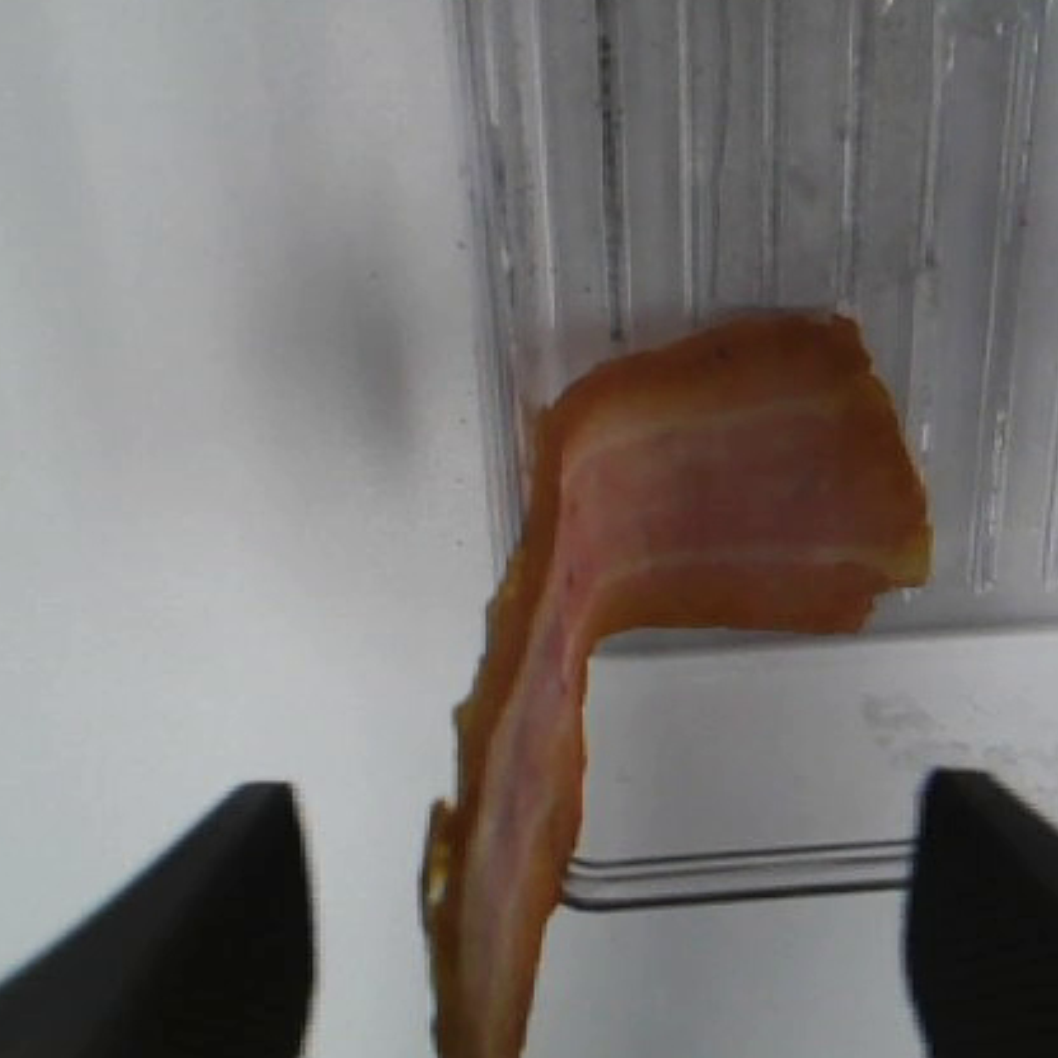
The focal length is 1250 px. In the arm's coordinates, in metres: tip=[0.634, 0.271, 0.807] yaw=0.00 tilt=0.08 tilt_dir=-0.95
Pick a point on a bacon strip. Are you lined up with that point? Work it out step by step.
Bacon strip: pixel (726, 479)
Going straight down, the gripper lands at: (583, 633)
Error right in the picture ≈ 0.022 m
Error up in the picture ≈ 0.011 m
Picture right, in the arm's axes = (cos(yaw), sin(yaw)) = (cos(0.00), sin(0.00)) = (1.000, 0.000)
Picture up, in the arm's axes = (-sin(yaw), cos(yaw)) = (0.000, 1.000)
Move = error right * picture right + error up * picture up = 0.022 * (1.000, 0.000) + 0.011 * (0.000, 1.000) = (0.022, 0.011) m
Target = tip + move = (0.634, 0.271) + (0.022, 0.011) = (0.656, 0.282) m
Distance to move = sqrt(0.022^2 + 0.011^2) = 0.025 m
Lined up (within 0.02 m)? 0.025 >= 0.02, so no
